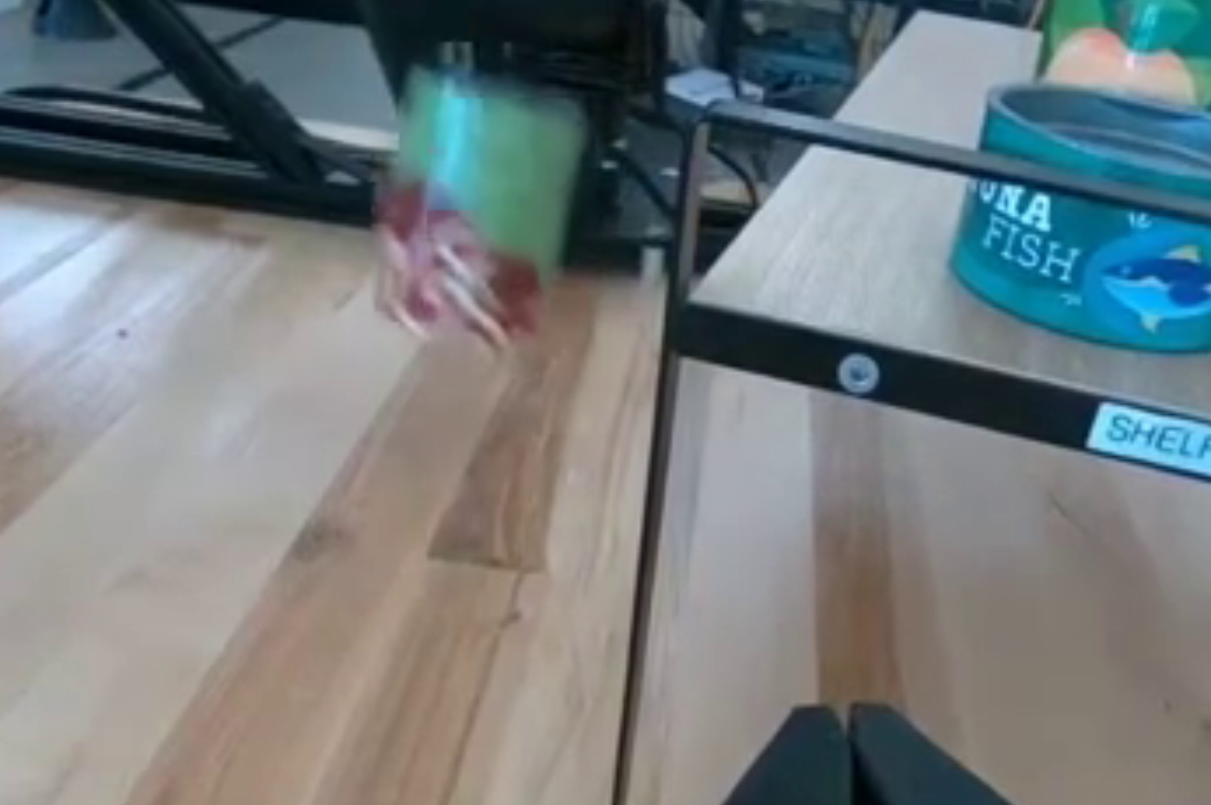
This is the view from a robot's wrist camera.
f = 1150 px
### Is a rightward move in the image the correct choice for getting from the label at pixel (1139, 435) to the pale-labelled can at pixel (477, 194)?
No

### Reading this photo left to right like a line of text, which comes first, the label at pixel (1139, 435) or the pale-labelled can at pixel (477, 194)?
The pale-labelled can

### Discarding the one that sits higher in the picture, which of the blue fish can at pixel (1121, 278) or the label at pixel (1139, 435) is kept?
The label

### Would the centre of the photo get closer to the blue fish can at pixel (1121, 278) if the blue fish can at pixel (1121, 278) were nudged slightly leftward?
Yes

